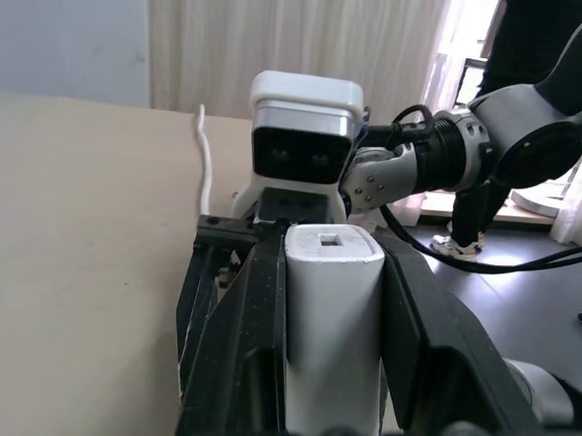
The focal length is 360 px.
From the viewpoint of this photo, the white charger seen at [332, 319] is 7.6 centimeters away.
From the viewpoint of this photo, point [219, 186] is 36.0 centimeters away.
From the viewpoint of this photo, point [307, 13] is 143.0 centimeters away.
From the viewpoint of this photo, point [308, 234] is 9.0 centimeters away.
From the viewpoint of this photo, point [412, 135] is 26.4 centimeters away.
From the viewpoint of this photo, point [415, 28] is 150.6 centimeters away.
